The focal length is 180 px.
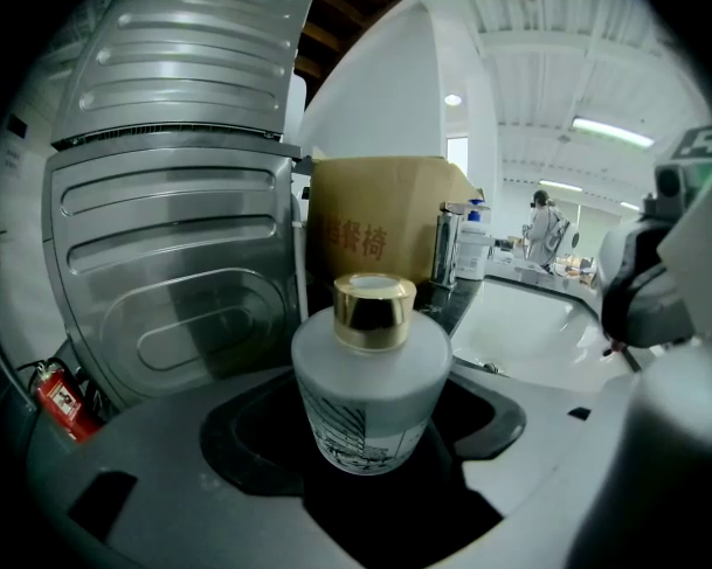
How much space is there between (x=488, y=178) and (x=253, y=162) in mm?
1714

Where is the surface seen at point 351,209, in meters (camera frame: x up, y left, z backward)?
(0.215, 0.014, -0.484)

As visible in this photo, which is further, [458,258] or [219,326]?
[458,258]

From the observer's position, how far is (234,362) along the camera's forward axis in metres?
0.343

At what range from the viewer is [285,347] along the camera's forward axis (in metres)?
0.448

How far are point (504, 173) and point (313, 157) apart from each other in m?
5.602

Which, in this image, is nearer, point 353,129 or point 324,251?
point 324,251

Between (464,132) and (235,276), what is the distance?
6.372m

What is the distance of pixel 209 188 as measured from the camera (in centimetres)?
23.5

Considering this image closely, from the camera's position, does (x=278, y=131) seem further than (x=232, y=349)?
No

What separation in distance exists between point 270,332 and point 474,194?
698mm

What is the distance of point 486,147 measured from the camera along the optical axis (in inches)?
41.73

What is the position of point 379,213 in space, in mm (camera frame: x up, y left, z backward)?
(183, -59, -430)

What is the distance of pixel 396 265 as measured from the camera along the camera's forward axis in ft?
1.440

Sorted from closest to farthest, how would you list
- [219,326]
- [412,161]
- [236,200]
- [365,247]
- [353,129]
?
[236,200] < [219,326] < [412,161] < [365,247] < [353,129]

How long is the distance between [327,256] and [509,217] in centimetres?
575.1

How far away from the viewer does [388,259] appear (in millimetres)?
449

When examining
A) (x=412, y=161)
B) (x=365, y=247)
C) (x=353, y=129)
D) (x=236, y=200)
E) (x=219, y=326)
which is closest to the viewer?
(x=236, y=200)

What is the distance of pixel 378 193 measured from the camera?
417 millimetres

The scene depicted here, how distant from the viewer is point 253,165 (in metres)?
0.275

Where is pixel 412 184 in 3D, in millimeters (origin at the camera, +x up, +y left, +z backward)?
(232, -127, -362)

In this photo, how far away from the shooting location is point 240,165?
25.8 cm

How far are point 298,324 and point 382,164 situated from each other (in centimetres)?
47.3
